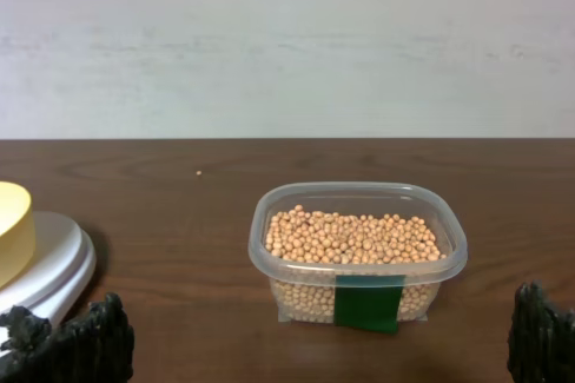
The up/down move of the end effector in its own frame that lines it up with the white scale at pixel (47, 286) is 4.4 in down.
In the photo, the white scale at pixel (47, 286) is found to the left of the gripper.
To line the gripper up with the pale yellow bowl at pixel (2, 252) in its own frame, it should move 8.5 in left and 2.9 in down.
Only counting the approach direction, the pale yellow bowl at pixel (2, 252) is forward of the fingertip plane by 5.9 in.
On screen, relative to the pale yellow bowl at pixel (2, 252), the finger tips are lower.
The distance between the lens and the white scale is 11.4 in.
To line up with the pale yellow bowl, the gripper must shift left.
